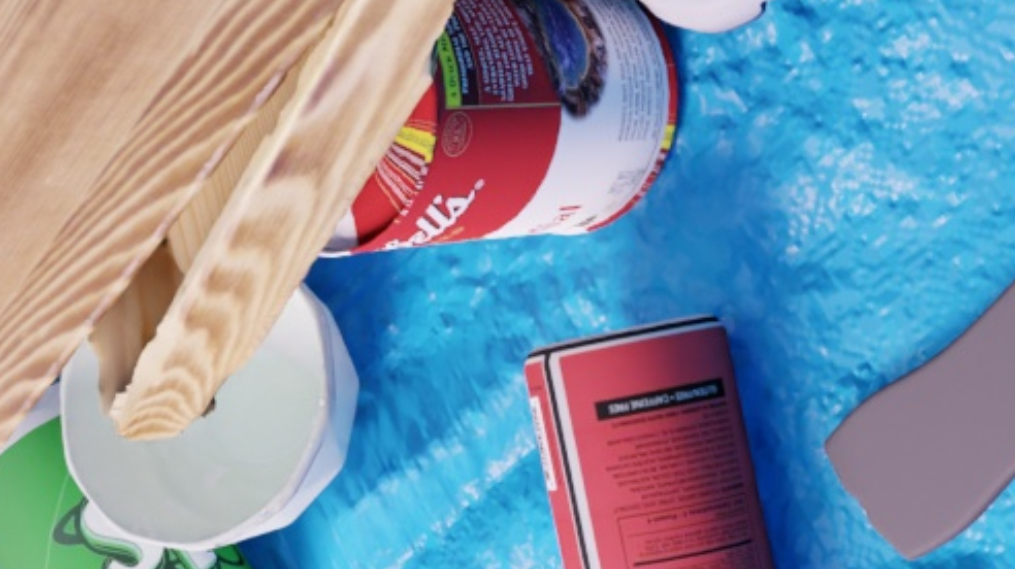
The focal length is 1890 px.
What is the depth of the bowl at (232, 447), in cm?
71.0
